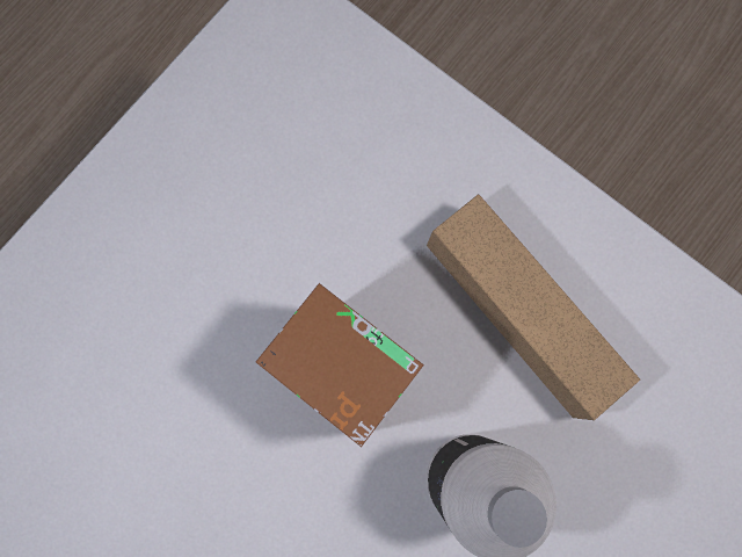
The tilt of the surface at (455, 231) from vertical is 90°.
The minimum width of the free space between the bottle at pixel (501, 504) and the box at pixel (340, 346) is 55 millimeters.
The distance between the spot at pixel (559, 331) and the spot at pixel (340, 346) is 186 millimeters.
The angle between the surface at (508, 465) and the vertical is 32°.
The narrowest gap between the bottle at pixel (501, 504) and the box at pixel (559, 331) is 60 millimeters.
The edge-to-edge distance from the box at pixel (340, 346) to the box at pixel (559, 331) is 79 millimeters.
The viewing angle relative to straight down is 9°.
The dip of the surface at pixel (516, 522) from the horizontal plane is 0°.
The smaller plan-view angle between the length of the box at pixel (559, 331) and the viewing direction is 43°.
